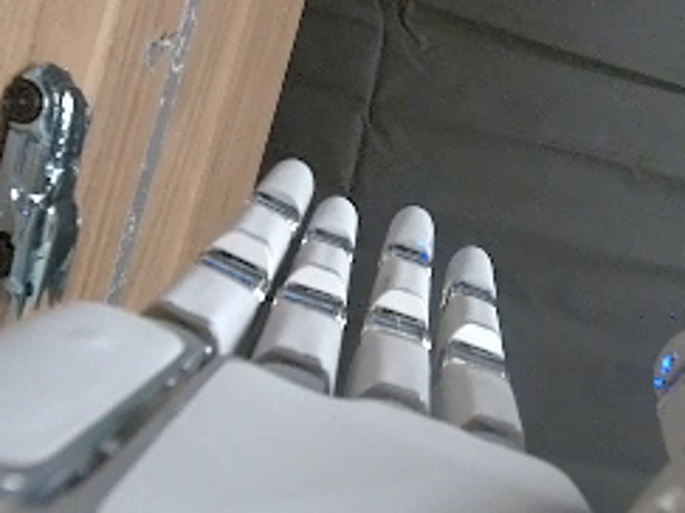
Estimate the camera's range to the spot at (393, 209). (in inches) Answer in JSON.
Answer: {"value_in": 24.6}
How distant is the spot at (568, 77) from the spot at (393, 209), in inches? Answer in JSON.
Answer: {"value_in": 8.5}
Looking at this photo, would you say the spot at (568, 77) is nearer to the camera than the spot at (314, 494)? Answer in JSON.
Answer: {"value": false}
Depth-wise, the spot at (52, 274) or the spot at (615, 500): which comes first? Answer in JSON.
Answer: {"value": "spot at (52, 274)"}
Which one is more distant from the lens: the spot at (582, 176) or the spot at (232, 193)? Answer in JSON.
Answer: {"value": "spot at (582, 176)"}
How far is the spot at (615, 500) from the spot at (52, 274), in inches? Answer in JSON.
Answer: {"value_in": 23.2}
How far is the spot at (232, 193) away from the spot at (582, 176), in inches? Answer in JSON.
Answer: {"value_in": 13.4}
